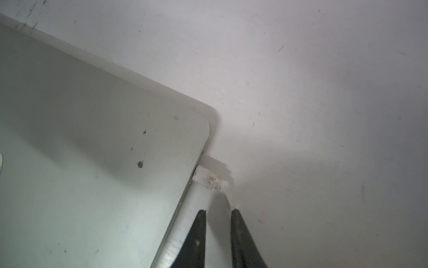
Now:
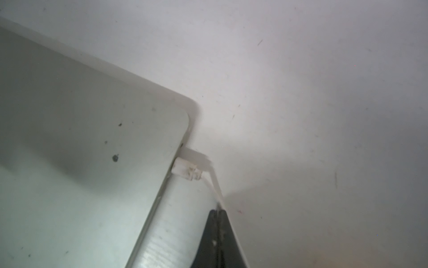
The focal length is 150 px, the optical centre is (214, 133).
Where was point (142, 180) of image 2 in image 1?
[165, 186]
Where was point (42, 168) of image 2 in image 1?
[75, 171]
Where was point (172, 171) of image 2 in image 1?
[193, 178]
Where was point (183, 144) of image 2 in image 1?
[204, 152]
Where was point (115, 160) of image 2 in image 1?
[140, 166]
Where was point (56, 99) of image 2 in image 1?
[86, 108]
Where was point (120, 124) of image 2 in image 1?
[144, 132]
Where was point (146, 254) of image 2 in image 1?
[167, 256]
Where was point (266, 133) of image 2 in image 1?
[287, 142]
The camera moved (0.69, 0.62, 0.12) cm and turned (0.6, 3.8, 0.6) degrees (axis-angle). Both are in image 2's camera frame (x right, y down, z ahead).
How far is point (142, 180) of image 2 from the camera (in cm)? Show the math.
In image 1: (165, 186)
Lens distortion: small
Corrected for the turn = (165, 186) rotated by (-0.6, -3.8, -0.6) degrees = (154, 190)
Parallax in x = 154 - 142 = 12 px
Pixels from centre = 154 - 214 = -60 px
Depth = (focal length * move right - pixels from centre * move ahead) / parallax = (150 * 0.69 - (-60) * 0.12) / 12 = (103.5 - (-7.2)) / 12 = 110.7 / 12 = 9.2 cm
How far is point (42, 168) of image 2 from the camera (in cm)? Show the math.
In image 1: (75, 171)
Lens distortion: small
Corrected for the turn = (75, 171) rotated by (-0.6, -3.8, -0.6) degrees = (55, 177)
Parallax in x = 55 - 42 = 13 px
Pixels from centre = 55 - 214 = -159 px
Depth = (focal length * move right - pixels from centre * move ahead) / parallax = (150 * 0.69 - (-159) * 0.12) / 13 = (103.5 - (-19.08)) / 13 = 122.58 / 13 = 9.4 cm
